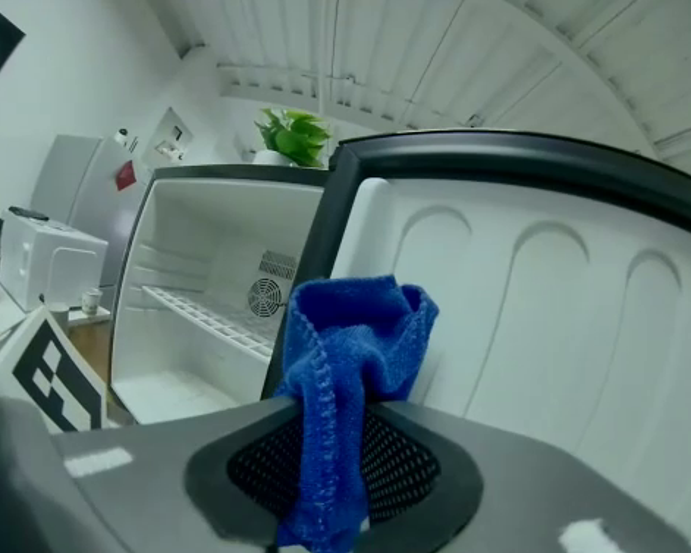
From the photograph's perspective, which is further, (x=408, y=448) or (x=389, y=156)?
(x=389, y=156)

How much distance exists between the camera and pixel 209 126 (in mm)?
1967

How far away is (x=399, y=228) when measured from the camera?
0.129 metres

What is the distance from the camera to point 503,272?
0.319 ft

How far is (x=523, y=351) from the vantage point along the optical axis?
0.086m

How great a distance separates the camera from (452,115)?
5.559ft

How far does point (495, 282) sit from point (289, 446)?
119 millimetres

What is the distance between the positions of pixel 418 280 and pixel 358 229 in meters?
0.044

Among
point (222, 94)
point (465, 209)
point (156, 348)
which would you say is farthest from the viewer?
point (222, 94)

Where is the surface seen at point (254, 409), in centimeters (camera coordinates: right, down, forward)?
(-3.5, 5.1, 7.4)

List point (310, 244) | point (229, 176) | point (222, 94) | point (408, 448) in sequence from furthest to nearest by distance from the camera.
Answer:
point (222, 94) → point (229, 176) → point (310, 244) → point (408, 448)

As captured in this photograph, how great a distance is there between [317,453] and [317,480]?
0.59 inches

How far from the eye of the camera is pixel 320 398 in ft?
0.254

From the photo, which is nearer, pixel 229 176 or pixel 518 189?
pixel 518 189

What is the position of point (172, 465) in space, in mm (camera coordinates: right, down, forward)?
(-42, 46, 35)

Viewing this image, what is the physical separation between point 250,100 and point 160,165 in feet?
3.912

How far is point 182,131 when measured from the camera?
1638mm

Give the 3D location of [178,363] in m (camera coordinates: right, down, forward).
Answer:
(-0.406, 0.208, 0.439)

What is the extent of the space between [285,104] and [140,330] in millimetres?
2542

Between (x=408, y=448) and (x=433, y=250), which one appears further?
(x=433, y=250)

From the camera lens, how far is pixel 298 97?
198.0cm

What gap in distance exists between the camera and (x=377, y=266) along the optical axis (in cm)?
12.7

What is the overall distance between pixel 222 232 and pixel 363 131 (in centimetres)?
221.7
